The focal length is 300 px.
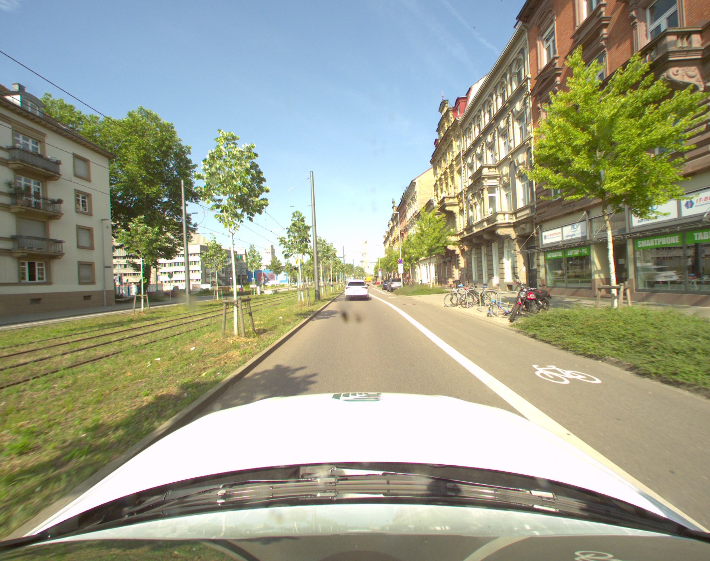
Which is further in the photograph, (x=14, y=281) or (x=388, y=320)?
(x=14, y=281)

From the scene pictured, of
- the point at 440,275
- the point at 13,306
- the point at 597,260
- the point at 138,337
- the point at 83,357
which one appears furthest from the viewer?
the point at 440,275

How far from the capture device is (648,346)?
4932 mm

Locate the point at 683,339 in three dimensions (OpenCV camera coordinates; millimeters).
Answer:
(5021, 893, 4656)

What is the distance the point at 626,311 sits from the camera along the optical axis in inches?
260

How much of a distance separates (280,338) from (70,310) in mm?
28448

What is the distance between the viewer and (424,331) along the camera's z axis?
28.5ft

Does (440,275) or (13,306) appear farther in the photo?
(440,275)

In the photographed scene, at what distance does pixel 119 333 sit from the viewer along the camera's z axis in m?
11.0

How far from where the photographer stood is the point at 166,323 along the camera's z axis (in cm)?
1384

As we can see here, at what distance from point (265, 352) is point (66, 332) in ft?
35.3

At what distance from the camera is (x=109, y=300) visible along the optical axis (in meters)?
29.4

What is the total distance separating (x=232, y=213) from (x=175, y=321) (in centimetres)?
952

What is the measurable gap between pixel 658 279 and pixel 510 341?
9.05 m

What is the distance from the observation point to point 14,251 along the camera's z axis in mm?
21304

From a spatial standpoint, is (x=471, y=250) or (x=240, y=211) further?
(x=471, y=250)

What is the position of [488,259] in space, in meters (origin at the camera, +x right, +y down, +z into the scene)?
(11.28, -1.72, 25.50)

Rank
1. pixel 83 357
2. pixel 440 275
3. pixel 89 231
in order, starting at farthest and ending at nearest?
pixel 440 275, pixel 89 231, pixel 83 357

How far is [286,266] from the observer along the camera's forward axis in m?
58.2

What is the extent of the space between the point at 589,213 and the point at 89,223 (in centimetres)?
3801

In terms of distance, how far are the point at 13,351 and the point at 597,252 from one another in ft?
70.9

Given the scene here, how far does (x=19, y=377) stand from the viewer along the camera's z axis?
567 centimetres

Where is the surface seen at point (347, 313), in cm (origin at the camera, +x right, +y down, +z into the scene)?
(-35, 149, 1386)
